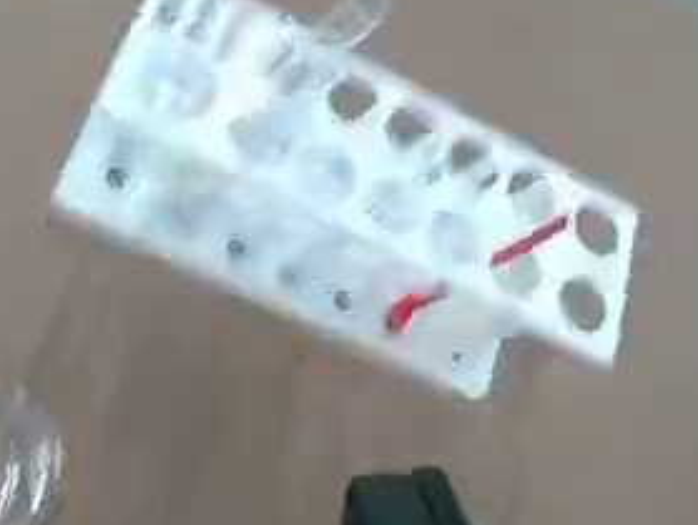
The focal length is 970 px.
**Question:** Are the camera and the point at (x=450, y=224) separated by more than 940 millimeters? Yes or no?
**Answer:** No.

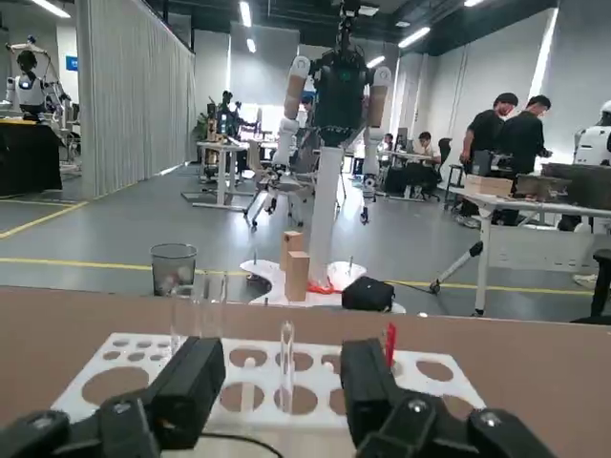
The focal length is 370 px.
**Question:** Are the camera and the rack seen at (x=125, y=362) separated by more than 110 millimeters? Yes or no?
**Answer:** Yes.

